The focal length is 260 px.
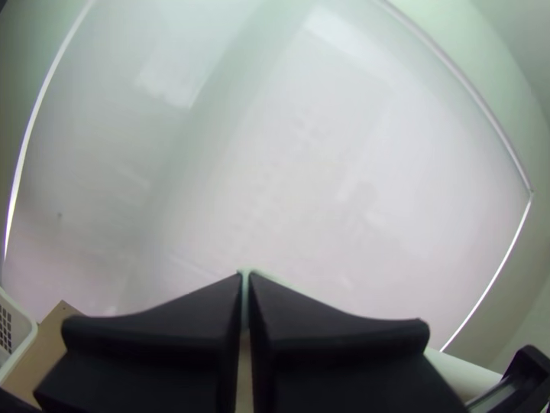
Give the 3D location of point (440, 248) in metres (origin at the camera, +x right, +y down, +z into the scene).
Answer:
(0.537, 0.128, 0.720)

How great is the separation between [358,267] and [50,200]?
96.8 cm

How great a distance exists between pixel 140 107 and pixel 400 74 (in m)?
0.699

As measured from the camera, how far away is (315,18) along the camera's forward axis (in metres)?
0.559

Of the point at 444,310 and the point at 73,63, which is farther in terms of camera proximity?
the point at 444,310

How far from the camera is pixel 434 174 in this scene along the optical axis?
26.19 inches

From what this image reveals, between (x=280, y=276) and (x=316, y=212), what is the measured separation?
0.198 m

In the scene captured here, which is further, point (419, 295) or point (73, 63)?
point (419, 295)

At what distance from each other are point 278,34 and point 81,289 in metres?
0.973

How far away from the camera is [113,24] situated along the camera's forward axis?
0.521 m

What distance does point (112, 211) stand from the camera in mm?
632

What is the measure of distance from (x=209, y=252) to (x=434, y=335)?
913 millimetres

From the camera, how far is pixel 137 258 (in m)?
0.664

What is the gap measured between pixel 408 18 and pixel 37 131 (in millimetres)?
1195

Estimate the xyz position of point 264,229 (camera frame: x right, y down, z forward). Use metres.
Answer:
(-0.026, 0.059, 0.667)

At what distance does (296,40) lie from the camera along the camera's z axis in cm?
57.2

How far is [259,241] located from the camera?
0.672m

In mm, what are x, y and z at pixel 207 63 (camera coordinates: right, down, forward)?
(-159, -360, 574)

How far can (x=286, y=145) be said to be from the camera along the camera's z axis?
0.628m

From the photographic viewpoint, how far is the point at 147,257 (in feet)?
2.181
